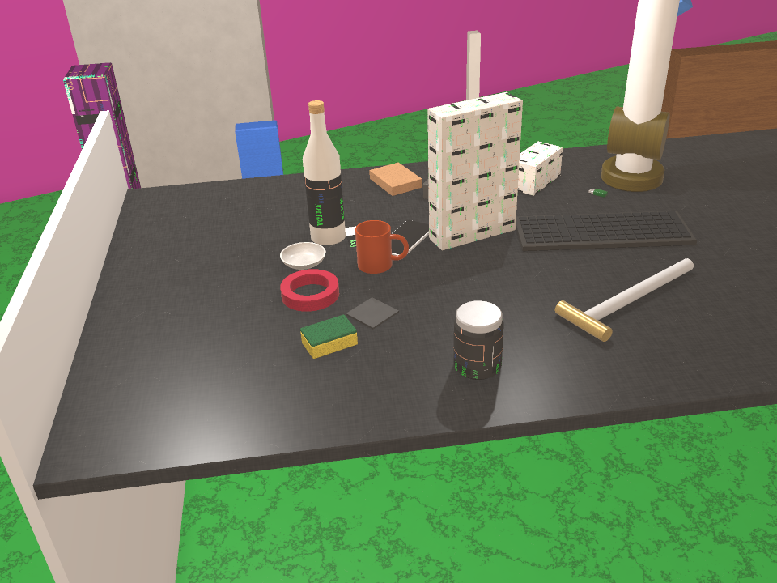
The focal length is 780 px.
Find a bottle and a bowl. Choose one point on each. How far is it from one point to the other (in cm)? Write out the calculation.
Bottle: pixel (323, 182), depth ≈ 159.5 cm
Bowl: pixel (303, 255), depth ≈ 163.5 cm
Difference across the image ≈ 15.4 cm
Depth difference = 163.5 - 159.5 = 4.0 cm
Total distance = sqrt(difference across the image^2 + depth difference^2) = sqrt(15.4^2 + 4.0^2) = 15.9 cm
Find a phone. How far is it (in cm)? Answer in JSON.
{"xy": [411, 234], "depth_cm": 168.4}
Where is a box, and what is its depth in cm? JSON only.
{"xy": [538, 167], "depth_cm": 180.2}
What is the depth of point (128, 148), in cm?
296.4
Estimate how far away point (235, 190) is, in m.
1.916
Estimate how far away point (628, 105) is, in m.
1.769
